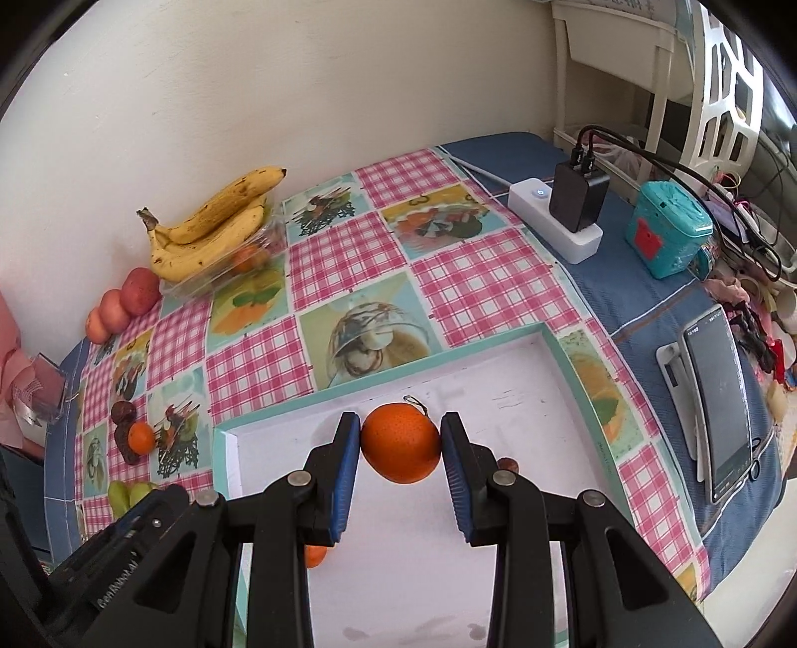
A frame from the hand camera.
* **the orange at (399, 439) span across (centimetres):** 3
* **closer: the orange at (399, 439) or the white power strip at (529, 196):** orange
